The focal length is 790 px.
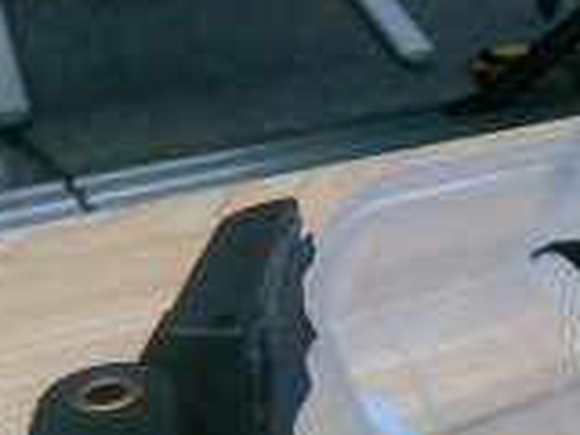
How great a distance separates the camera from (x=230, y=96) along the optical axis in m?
1.49

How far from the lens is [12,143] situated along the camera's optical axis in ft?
4.39

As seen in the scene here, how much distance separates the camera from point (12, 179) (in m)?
1.29

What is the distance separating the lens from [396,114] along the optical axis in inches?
59.15

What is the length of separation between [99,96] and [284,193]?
112.6 centimetres

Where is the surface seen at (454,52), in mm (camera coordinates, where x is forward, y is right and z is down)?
(1674, 354, -349)

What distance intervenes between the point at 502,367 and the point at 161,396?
0.888 feet

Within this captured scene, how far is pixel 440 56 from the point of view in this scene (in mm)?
1654

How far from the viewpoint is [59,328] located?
32.1 centimetres

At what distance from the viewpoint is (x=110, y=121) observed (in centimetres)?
140.7

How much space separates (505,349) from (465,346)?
1.8cm

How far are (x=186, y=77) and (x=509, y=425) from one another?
50.42 inches

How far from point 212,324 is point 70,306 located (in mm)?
258

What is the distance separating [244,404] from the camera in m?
0.08

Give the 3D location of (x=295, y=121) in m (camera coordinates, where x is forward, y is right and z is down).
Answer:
(1.460, 0.015, -0.172)

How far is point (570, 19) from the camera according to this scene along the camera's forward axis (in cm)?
146.2

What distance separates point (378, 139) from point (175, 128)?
35.8 centimetres

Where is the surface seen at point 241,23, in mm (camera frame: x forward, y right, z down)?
(1649, -91, -387)
